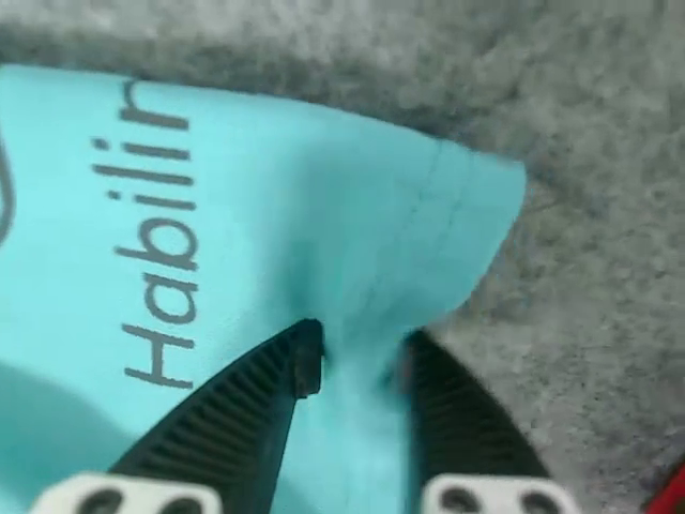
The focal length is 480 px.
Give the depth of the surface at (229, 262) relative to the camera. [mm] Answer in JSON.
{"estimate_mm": 117}
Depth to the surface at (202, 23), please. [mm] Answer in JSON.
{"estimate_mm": 94}
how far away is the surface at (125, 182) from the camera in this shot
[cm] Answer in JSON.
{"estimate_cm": 10.7}
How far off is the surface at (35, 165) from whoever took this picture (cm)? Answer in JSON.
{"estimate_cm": 10.5}
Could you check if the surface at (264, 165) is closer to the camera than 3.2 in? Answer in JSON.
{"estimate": false}
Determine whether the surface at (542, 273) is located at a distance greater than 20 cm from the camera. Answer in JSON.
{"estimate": false}
